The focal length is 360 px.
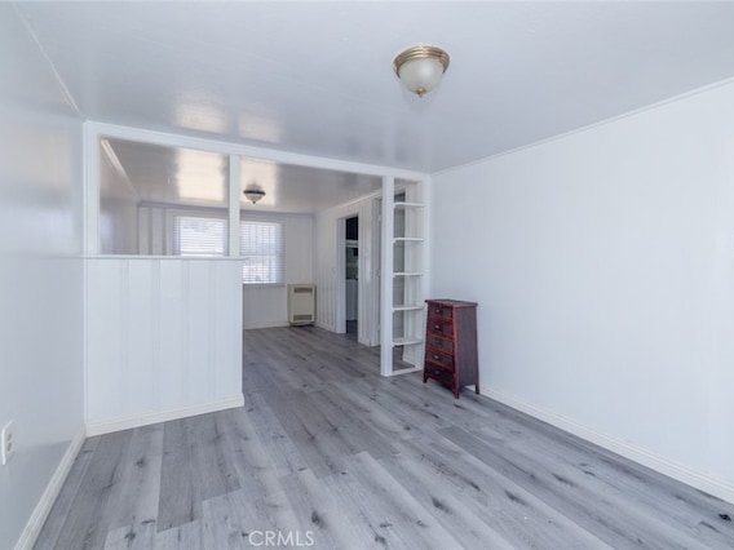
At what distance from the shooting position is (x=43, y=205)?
5.58 feet

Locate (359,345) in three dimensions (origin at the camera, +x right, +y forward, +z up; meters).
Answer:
(-0.10, 5.24, -1.03)

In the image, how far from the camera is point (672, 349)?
2.07 m

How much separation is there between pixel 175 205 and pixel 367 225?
3176mm

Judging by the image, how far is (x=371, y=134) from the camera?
2.72 meters

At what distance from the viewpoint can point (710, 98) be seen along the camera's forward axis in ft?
6.28

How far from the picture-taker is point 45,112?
5.74 feet

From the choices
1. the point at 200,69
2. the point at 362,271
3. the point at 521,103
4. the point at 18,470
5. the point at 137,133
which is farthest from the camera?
the point at 362,271

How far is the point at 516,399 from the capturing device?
3021 millimetres

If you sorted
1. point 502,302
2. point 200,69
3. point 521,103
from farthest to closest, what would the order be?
point 502,302
point 521,103
point 200,69

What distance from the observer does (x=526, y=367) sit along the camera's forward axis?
2.95m

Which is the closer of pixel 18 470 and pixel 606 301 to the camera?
pixel 18 470

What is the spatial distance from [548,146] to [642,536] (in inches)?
97.0

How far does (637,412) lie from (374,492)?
1.71 m

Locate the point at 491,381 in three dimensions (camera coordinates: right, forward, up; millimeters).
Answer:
(1145, 3268, -979)

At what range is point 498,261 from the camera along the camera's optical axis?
10.5ft

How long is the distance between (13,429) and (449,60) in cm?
236

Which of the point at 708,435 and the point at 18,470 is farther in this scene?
the point at 708,435

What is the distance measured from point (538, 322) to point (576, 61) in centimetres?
186

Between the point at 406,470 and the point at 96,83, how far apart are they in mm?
2805

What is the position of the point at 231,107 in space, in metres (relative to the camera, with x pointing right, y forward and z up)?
(-0.85, 2.26, 1.05)

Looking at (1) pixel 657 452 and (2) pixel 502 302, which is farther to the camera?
(2) pixel 502 302

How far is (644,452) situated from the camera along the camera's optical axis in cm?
218
